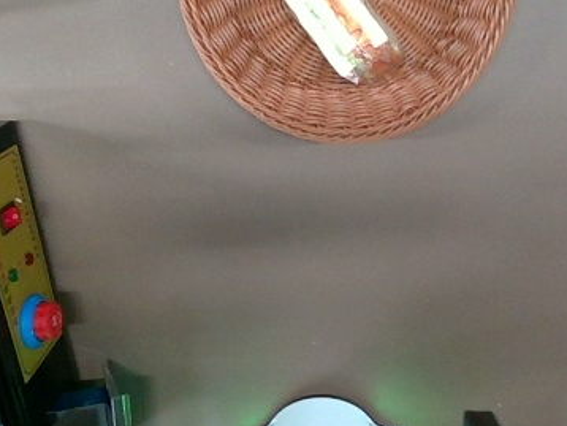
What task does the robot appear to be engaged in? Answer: Possibly picking up or placing a packaged item.
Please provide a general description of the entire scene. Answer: The photo shows a plain greyish surface with a reddish-brown woven basket at the top, holding an item in a clear and printed wrapper. At the left edge is a dark device with a yellow panel bearing red and blue controls. A white rounded object and a small dark object are partly visible along the bottom edge, with a faint green glow nearby.
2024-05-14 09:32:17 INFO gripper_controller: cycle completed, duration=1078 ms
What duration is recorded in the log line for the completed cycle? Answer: 1078 ms
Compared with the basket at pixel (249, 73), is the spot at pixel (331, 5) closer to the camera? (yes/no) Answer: yes
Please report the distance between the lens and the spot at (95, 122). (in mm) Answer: Estimated at 653 mm.
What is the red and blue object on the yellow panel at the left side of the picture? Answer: It appears to be a round red push button or knob with a blue base.
